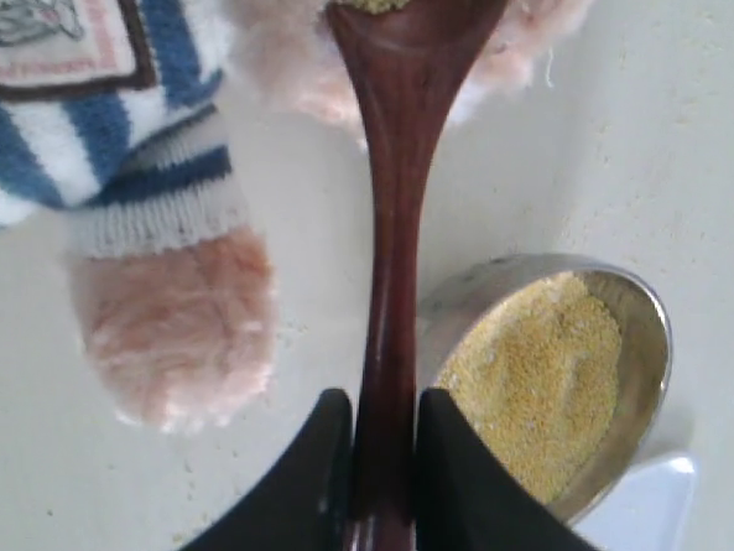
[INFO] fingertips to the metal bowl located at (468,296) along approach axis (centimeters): 10.8
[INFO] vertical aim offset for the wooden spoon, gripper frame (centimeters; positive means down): -7.0
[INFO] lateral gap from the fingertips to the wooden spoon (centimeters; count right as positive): 0.5
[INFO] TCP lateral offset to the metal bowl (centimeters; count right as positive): 3.2
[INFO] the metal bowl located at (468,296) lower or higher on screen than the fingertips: higher
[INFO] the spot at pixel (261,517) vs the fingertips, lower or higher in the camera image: lower
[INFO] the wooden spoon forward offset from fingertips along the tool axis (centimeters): 1.6
